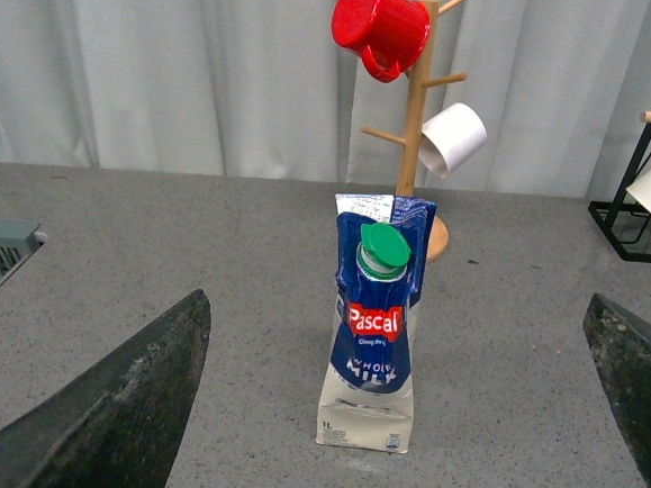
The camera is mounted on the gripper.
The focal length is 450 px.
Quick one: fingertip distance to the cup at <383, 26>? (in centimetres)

Approximately 36.3 cm.

